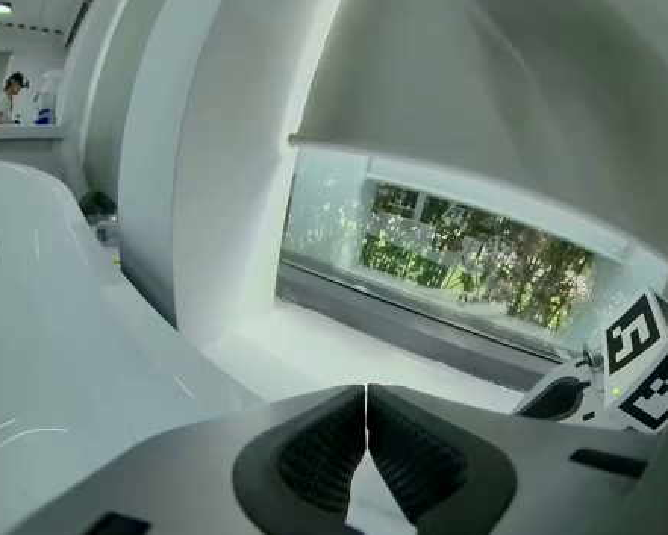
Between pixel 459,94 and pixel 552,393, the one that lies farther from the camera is pixel 459,94.
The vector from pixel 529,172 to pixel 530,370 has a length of 36.0 cm.
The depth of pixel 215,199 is 28.1 cm.
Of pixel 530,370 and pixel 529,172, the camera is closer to pixel 529,172.
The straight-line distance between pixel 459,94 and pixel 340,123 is 16.6 cm.
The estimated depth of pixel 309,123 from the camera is 32.1 cm.
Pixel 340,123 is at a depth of 30.0 cm.
